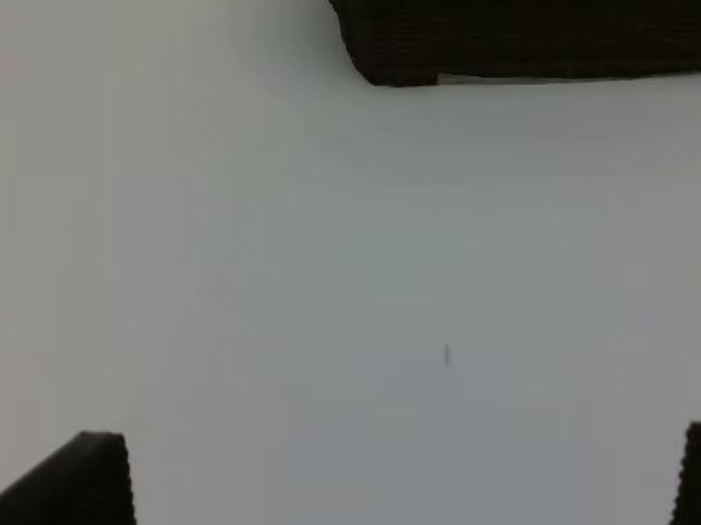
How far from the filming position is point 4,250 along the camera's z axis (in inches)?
19.31

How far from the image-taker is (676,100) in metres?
0.569

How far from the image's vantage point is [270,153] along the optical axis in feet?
1.762

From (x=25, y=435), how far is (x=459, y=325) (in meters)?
0.227

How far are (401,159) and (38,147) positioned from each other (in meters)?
0.227

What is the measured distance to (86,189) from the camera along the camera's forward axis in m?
0.519

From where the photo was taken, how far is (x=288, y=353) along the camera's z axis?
451mm

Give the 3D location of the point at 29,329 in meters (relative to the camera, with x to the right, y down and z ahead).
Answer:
(-0.170, 0.036, 0.459)

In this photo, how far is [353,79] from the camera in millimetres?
579

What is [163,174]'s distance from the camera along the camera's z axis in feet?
1.725

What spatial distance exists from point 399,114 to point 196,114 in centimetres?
13.4

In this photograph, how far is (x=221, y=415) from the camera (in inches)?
16.91

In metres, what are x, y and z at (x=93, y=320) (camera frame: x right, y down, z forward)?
(-0.138, 0.031, 0.463)

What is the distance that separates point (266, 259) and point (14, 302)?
13.7cm

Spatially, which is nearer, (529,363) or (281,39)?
(529,363)

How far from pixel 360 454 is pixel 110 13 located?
385 mm

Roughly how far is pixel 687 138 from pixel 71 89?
1.338ft

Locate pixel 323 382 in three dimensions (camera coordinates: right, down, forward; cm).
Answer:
(-1.4, 6.3, 44.1)

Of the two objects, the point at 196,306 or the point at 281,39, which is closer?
the point at 196,306

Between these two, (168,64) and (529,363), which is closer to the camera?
(529,363)

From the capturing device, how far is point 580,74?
1.825ft
